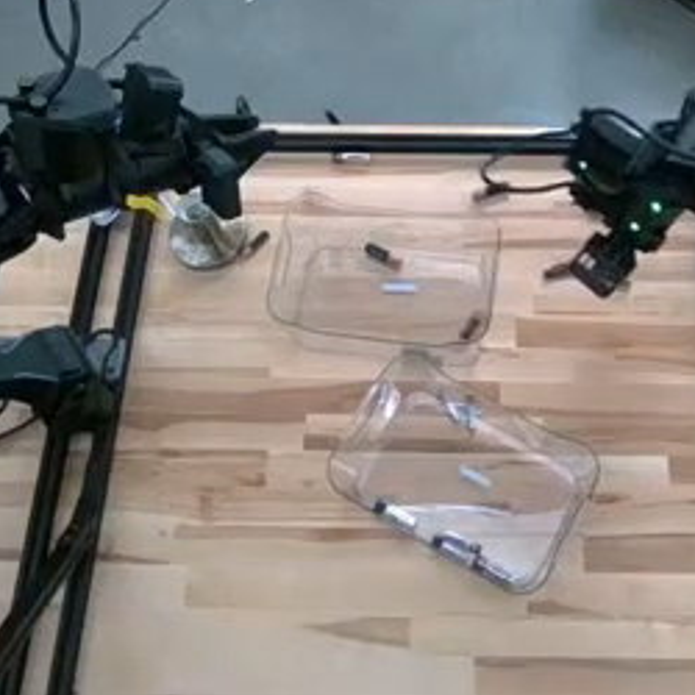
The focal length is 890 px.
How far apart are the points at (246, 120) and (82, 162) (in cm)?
18.8
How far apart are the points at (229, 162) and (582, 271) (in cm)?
39.6
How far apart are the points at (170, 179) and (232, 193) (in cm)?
7.1
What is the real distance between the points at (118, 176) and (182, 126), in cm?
9.7
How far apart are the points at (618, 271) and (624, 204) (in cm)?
7.4
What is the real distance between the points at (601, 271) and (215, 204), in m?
0.413
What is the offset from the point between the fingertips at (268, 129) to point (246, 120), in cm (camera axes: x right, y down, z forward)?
-2.1, -0.8, -0.1
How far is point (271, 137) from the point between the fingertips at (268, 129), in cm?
2.4
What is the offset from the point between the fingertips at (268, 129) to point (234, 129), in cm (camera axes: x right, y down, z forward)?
-3.1, 0.0, -0.2
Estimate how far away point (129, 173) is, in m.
0.746
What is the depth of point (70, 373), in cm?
90.7
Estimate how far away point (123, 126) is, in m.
0.766
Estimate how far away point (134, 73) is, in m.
0.746
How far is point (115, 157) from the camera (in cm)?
74.1
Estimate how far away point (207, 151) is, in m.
0.743
